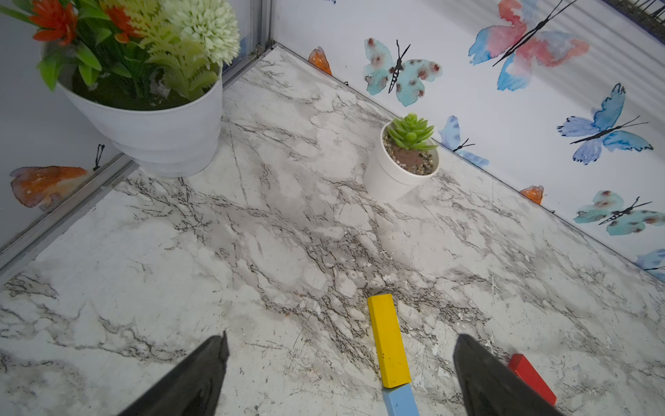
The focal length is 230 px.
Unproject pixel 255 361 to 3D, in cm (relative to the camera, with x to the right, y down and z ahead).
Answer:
(-8.3, 14.3, 23.9)

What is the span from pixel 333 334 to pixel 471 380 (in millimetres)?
212

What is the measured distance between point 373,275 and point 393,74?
36.8cm

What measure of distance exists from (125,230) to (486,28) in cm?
55.7

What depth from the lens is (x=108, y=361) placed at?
20.7 centimetres

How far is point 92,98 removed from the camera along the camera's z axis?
0.211m

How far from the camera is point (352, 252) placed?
32.1cm

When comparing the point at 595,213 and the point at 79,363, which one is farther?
the point at 595,213

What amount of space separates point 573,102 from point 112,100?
24.97 inches

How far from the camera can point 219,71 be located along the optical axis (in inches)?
8.69

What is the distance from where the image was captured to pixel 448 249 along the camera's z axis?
1.229 ft

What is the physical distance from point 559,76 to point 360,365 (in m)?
0.506

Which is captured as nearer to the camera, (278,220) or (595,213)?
(278,220)

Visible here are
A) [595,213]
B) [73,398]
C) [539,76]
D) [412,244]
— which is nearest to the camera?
[73,398]

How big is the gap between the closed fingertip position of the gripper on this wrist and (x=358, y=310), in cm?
20.8

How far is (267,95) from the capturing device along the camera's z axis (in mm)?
393

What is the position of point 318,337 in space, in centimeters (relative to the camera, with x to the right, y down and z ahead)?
(-2.0, 13.4, 26.5)

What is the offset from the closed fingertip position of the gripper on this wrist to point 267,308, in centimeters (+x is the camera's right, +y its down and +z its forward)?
(-7.7, 5.1, 16.6)

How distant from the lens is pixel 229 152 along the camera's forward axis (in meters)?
0.326

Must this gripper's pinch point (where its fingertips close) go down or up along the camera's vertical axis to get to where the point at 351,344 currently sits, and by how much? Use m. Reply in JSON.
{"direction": "down", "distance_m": 0.094}

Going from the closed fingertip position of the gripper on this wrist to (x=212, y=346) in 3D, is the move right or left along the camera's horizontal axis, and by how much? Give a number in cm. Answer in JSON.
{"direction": "left", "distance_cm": 4.5}

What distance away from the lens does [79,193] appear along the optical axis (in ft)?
0.831

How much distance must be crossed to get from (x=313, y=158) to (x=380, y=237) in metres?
0.154

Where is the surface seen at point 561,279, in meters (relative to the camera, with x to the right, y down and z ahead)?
(0.418, 0.116, 0.429)

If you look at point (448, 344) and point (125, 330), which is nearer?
point (125, 330)

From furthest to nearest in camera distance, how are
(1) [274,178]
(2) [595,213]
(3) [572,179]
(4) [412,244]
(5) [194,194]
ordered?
(2) [595,213] → (3) [572,179] → (4) [412,244] → (1) [274,178] → (5) [194,194]

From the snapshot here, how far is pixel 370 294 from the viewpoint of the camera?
304 mm
